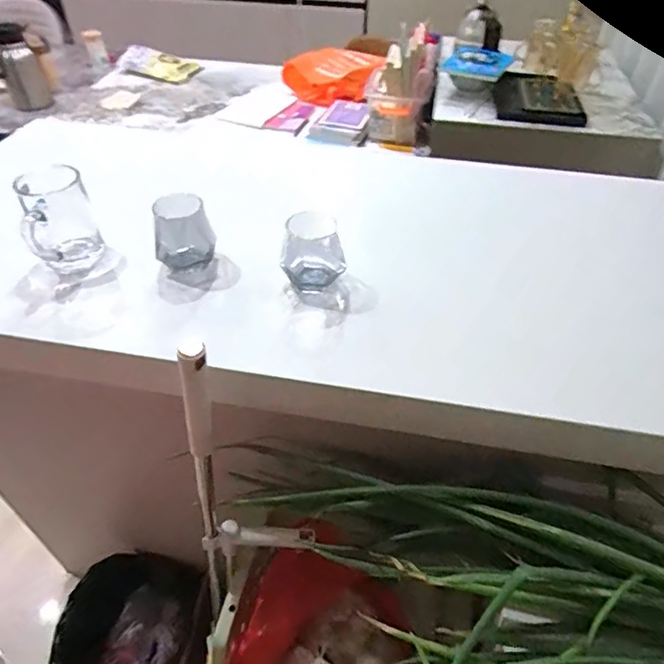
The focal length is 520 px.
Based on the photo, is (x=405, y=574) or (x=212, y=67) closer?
(x=405, y=574)

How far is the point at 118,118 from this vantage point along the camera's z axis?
73.29 inches

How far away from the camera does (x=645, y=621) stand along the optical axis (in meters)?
0.580

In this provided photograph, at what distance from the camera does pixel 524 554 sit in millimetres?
654

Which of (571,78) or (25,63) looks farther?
(25,63)

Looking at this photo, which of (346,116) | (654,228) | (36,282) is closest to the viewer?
(36,282)

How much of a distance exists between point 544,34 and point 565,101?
197 millimetres

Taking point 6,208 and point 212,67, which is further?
point 212,67

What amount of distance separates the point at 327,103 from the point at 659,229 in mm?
1319

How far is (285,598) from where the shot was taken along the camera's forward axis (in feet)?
2.651

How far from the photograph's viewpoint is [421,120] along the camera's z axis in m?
1.640

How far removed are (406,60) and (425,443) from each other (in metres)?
1.228

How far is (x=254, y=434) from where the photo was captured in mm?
718

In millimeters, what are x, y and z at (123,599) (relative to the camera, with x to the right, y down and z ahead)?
(-480, 615, 1192)

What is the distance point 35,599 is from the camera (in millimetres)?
1494

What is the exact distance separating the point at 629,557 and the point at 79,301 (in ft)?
2.466

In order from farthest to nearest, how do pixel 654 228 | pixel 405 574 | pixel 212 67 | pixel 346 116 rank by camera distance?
pixel 212 67 → pixel 346 116 → pixel 654 228 → pixel 405 574

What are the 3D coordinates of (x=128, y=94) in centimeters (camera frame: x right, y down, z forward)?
(-74.6, -87.1, 190.1)

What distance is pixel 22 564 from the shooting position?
5.058ft

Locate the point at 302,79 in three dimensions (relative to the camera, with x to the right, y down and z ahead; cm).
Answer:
(-10.8, -94.0, 193.4)

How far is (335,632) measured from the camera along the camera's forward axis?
0.834 m

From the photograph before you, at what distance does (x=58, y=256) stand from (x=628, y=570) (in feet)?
2.730

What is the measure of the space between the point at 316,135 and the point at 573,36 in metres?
0.809
